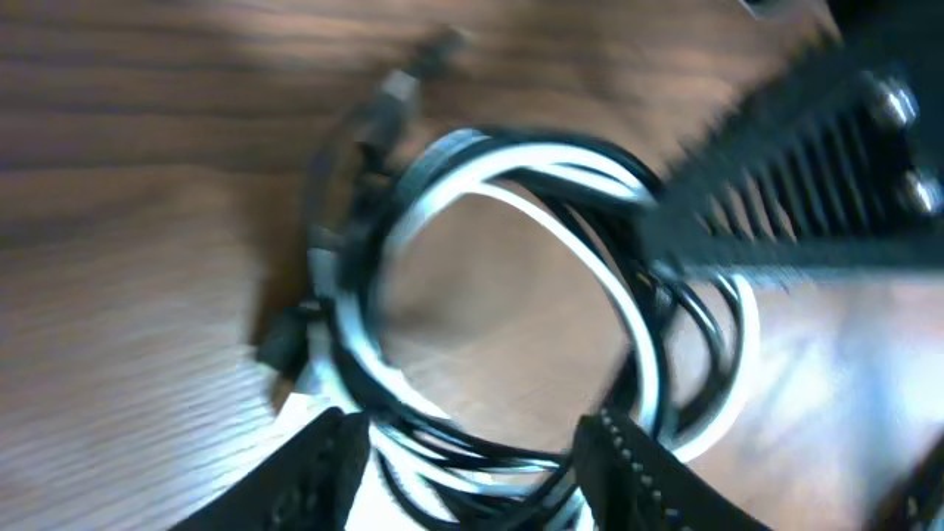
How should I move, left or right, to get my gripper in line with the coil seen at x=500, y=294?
right
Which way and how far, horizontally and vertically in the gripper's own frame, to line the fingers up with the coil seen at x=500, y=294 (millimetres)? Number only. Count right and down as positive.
[12, 31]
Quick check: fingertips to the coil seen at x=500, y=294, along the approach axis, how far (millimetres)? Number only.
112
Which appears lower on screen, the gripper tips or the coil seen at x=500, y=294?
the gripper tips
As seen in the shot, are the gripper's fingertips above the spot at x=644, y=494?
yes
